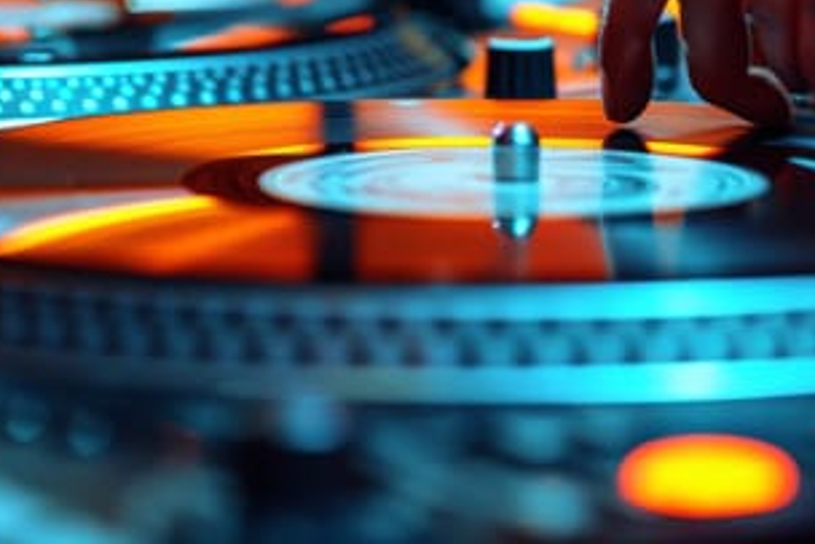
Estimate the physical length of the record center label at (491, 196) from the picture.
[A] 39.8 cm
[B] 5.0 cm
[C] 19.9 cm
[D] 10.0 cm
[D]
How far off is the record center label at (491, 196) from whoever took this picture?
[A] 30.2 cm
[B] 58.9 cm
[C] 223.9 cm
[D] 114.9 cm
[B]
